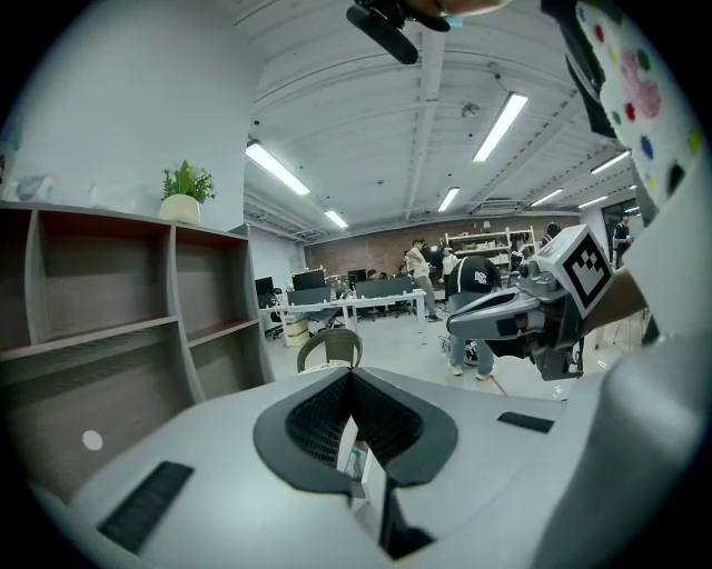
<question>Okay, the spot at [328, 135] versus the spot at [379, 158]: which one's closer to the camera?</question>
<answer>The spot at [328, 135]</answer>
<question>Tell me which of the spot at [293, 147] and the spot at [258, 366] is more distant from the lens.</question>
<answer>The spot at [293, 147]</answer>
<question>Is distance camera to the spot at [284, 366] smaller than 10 feet? Yes or no?</question>
<answer>Yes</answer>
<question>Depth to the spot at [460, 176], please.</question>
<answer>Around 9.1 feet</answer>
<question>Report the depth value at the spot at [217, 181].</question>
<answer>Around 1.5 feet</answer>
<question>How far is the spot at [284, 366] from the spot at [328, 135]?</question>
<answer>Around 10.4 feet</answer>
